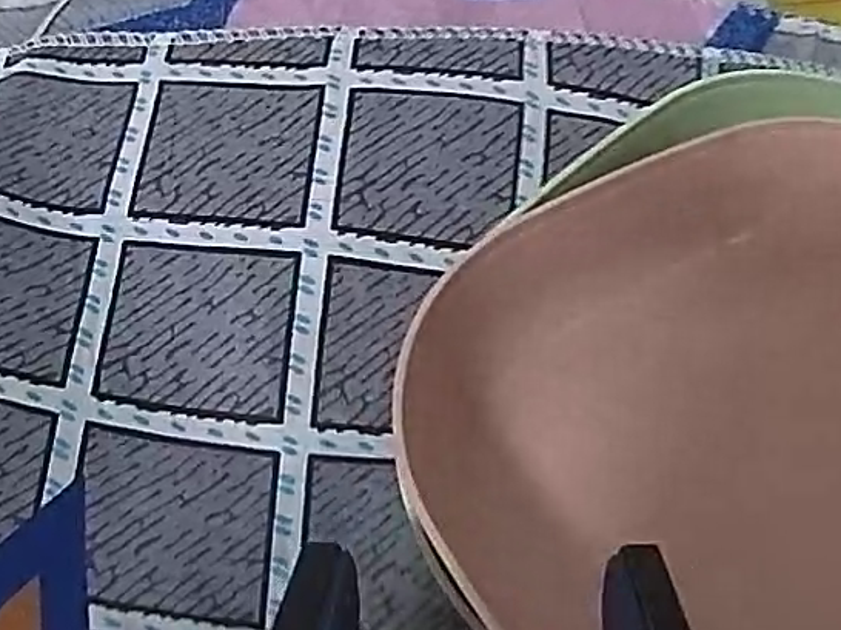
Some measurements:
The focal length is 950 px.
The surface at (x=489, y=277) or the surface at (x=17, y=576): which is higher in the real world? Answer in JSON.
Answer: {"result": "surface at (x=489, y=277)"}
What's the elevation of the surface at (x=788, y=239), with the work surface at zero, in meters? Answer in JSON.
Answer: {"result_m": 0.018}
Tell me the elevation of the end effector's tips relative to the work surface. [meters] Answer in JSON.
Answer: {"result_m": 0.026}
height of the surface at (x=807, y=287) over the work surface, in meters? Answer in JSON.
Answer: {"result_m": 0.017}
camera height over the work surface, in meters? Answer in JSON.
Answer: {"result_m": 0.156}
